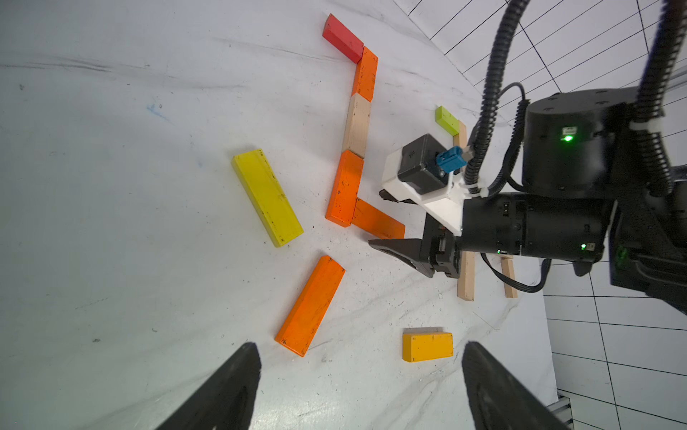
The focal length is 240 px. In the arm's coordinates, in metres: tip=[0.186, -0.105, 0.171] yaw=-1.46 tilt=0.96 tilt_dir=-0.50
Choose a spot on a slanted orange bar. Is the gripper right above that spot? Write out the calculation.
Slanted orange bar: at (310, 305)
Where the gripper would land: (243, 317)
Offset right in the image ≈ 0.055 m
Offset up in the image ≈ 0.008 m
Image right, in the arm's axes = (cos(yaw), sin(yaw)) = (cos(-1.46), sin(-1.46)) = (0.111, -0.994)
Image up, in the arm's axes = (-sin(yaw), cos(yaw)) = (0.994, 0.111)
Move = offset right * image right + offset up * image up = 0.055 * (0.111, -0.994) + 0.008 * (0.994, 0.111) = (0.014, -0.054) m
Goal = tip + move = (0.186, -0.105) + (0.014, -0.054) = (0.200, -0.159) m
Distance to move = sqrt(0.014^2 + (-0.054)^2) = 0.056 m
Lined up (within 0.02 m)? 0.056 >= 0.02, so no
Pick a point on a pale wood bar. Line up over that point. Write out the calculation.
Pale wood bar: at (357, 124)
Where the gripper would land: (243, 317)
Offset right in the image ≈ 0.115 m
Offset up in the image ≈ 0.219 m
Image right, in the arm's axes = (cos(yaw), sin(yaw)) = (cos(-1.46), sin(-1.46)) = (0.111, -0.994)
Image up, in the arm's axes = (-sin(yaw), cos(yaw)) = (0.994, 0.111)
Move = offset right * image right + offset up * image up = 0.115 * (0.111, -0.994) + 0.219 * (0.994, 0.111) = (0.230, -0.090) m
Goal = tip + move = (0.186, -0.105) + (0.230, -0.090) = (0.416, -0.195) m
Distance to move = sqrt(0.230^2 + (-0.090)^2) = 0.247 m
Lined up already (within 0.02 m)? 0.247 >= 0.02, so no
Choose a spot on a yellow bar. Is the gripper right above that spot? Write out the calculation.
Yellow bar: at (267, 197)
Where the gripper would land: (243, 317)
Offset right in the image ≈ 0.005 m
Offset up in the image ≈ 0.099 m
Image right, in the arm's axes = (cos(yaw), sin(yaw)) = (cos(-1.46), sin(-1.46)) = (0.111, -0.994)
Image up, in the arm's axes = (-sin(yaw), cos(yaw)) = (0.994, 0.111)
Move = offset right * image right + offset up * image up = 0.005 * (0.111, -0.994) + 0.099 * (0.994, 0.111) = (0.099, 0.006) m
Goal = tip + move = (0.186, -0.105) + (0.099, 0.006) = (0.285, -0.099) m
Distance to move = sqrt(0.099^2 + 0.006^2) = 0.099 m
Lined up (within 0.02 m)? 0.099 >= 0.02, so no
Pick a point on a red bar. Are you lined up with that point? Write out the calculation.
Red bar: at (342, 37)
Where the gripper would land: (243, 317)
Offset right in the image ≈ 0.088 m
Offset up in the image ≈ 0.339 m
Image right, in the arm's axes = (cos(yaw), sin(yaw)) = (cos(-1.46), sin(-1.46)) = (0.111, -0.994)
Image up, in the arm's axes = (-sin(yaw), cos(yaw)) = (0.994, 0.111)
Move = offset right * image right + offset up * image up = 0.088 * (0.111, -0.994) + 0.339 * (0.994, 0.111) = (0.347, -0.050) m
Goal = tip + move = (0.186, -0.105) + (0.347, -0.050) = (0.533, -0.155) m
Distance to move = sqrt(0.347^2 + (-0.050)^2) = 0.351 m
Lined up (within 0.02 m)? 0.351 >= 0.02, so no
